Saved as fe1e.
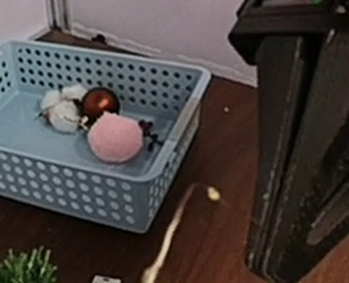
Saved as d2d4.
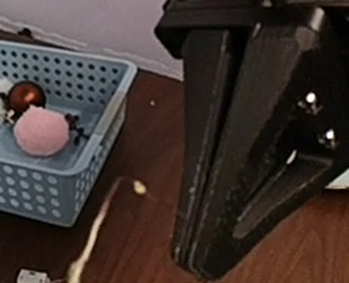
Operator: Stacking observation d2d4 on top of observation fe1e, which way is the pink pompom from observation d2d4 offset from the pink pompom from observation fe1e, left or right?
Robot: left
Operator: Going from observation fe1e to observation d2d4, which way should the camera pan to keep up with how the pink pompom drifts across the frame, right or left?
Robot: left
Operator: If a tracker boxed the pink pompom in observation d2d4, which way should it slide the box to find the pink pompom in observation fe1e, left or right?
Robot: right
